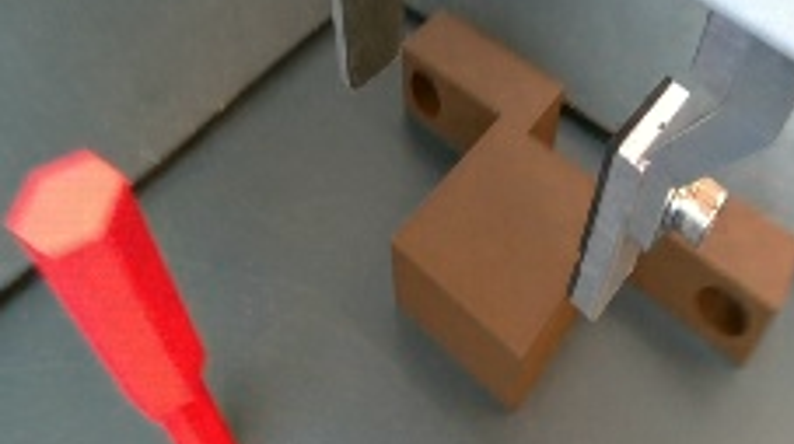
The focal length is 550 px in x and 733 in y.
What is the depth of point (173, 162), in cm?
26.7
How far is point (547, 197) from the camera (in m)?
0.215
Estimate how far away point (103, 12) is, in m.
0.243
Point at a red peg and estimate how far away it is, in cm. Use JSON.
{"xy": [78, 222], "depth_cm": 11.4}
